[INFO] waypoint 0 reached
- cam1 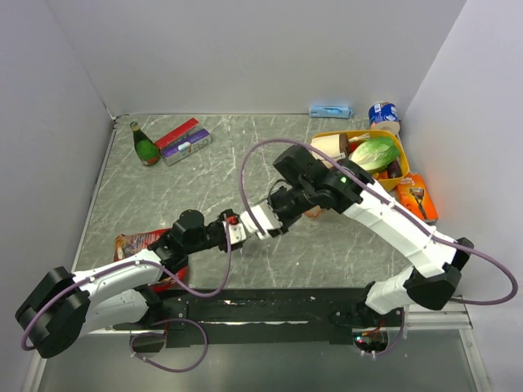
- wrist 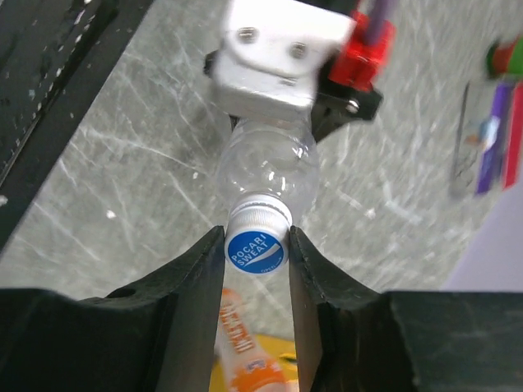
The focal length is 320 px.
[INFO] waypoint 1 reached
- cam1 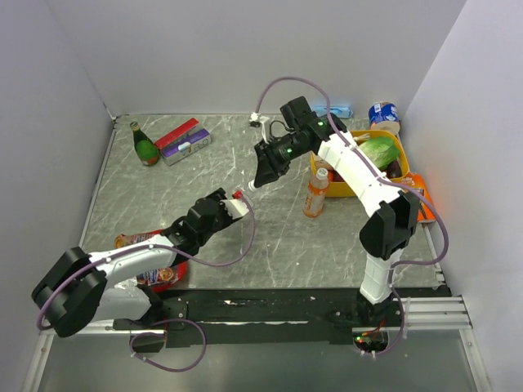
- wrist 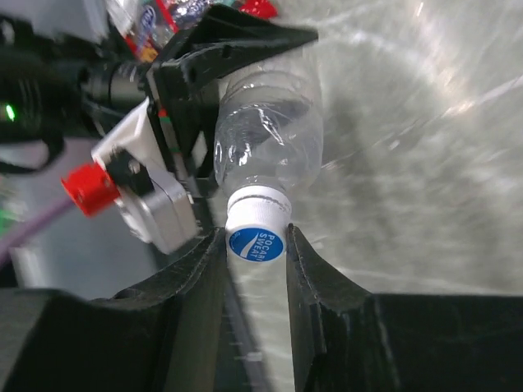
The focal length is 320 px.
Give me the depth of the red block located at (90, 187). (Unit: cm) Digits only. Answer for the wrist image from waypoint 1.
14.5
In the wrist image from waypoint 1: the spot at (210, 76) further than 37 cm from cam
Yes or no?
no
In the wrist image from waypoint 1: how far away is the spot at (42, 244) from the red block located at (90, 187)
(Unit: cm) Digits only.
72.1
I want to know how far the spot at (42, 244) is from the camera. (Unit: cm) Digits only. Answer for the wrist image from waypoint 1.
72.6
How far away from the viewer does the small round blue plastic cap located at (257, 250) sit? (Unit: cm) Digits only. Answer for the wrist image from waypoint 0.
14.3
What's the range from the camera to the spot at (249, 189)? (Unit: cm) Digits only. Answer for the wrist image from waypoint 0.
16.6
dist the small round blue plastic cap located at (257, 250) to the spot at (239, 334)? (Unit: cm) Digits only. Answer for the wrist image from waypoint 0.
25.3
